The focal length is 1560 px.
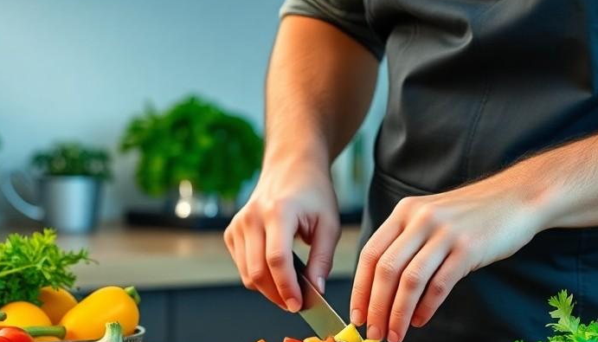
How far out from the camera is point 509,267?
1662 mm

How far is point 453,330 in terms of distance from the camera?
1.72m

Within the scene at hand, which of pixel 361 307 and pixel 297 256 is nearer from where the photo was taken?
pixel 361 307

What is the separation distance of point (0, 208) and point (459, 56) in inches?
73.6

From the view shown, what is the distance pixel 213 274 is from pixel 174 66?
0.86 meters

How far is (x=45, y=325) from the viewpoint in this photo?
1.47 meters

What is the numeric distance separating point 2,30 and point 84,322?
6.30ft

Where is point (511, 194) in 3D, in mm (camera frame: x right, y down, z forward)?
(180, 20, 1319)

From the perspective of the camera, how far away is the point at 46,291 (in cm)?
154

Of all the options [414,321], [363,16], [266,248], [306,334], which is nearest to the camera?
[414,321]

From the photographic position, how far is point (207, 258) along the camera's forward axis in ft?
9.25

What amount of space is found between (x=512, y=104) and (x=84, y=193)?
172cm

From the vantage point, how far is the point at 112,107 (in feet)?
11.3

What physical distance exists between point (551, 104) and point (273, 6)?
2.08 meters

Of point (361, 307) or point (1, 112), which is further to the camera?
point (1, 112)

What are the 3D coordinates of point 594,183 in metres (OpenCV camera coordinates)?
(0.26, 0.01, 1.36)

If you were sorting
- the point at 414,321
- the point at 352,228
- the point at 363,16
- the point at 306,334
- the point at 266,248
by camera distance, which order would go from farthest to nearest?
the point at 352,228
the point at 306,334
the point at 363,16
the point at 266,248
the point at 414,321

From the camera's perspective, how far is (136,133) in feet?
10.9

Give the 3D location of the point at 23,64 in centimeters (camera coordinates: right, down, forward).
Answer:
(-57, -22, 333)

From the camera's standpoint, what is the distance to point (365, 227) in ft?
6.29

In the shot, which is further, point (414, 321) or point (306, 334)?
point (306, 334)

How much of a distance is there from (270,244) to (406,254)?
11.7 inches

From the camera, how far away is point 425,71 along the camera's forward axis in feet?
5.61
